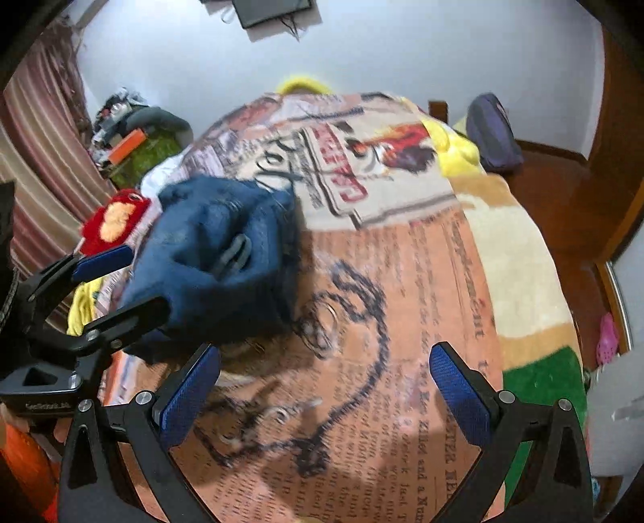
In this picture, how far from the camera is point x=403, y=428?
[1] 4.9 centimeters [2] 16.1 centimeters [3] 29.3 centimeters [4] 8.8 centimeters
[2]

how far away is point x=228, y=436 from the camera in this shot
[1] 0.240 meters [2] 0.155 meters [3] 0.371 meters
[2]

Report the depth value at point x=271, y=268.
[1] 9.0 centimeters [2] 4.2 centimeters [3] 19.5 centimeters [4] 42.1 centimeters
[3]

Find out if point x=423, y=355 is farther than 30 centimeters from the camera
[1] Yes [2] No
[2]

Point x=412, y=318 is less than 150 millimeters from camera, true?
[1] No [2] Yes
[1]

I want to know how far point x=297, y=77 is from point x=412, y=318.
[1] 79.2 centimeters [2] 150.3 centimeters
[2]

